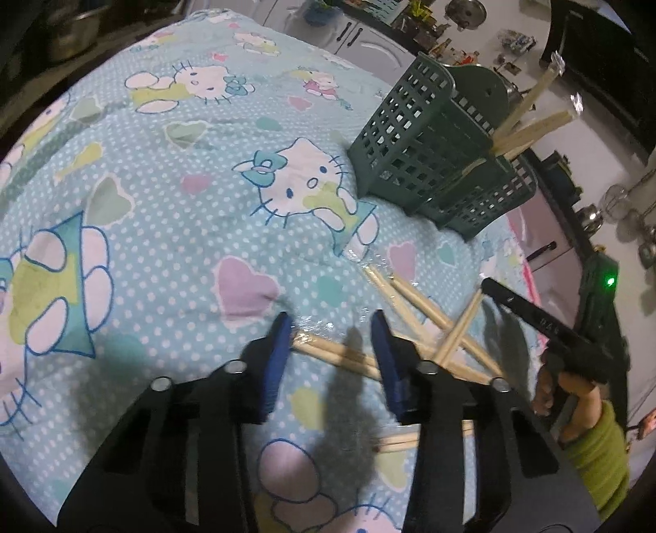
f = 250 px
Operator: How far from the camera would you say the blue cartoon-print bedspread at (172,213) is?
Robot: Approx. 4.3 in
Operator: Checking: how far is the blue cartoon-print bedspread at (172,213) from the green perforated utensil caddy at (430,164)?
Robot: Approx. 7.2 in
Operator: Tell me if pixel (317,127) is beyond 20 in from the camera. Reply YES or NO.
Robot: NO
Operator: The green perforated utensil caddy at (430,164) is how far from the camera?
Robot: Approx. 7.0 in
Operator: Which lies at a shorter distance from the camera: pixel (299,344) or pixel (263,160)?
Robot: Pixel (299,344)
